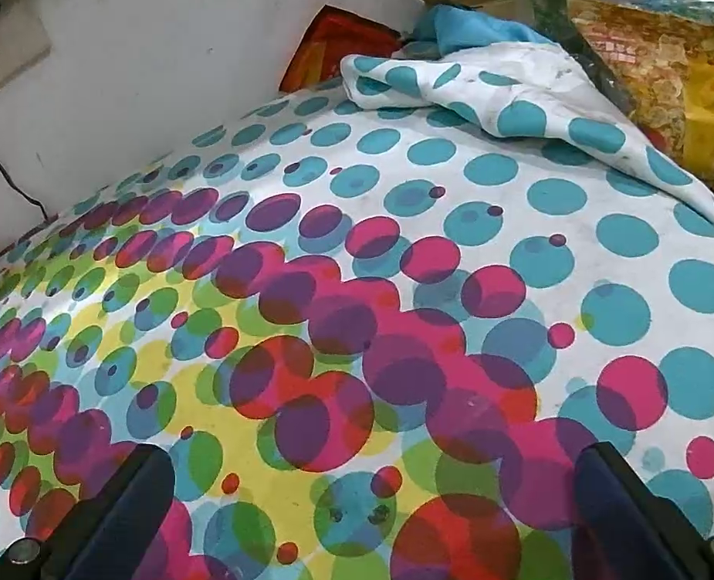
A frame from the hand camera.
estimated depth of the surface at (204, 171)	28.1cm
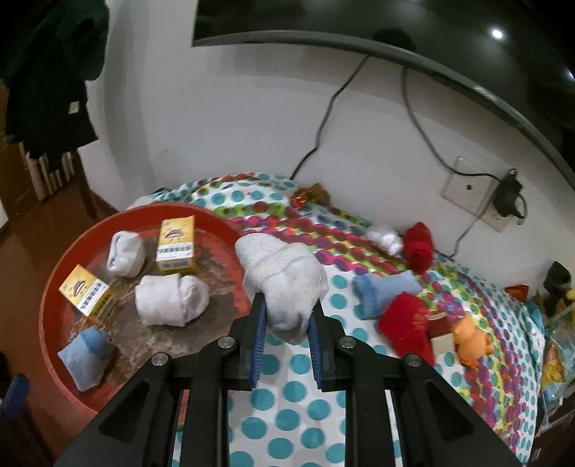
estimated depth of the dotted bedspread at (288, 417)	17.1cm
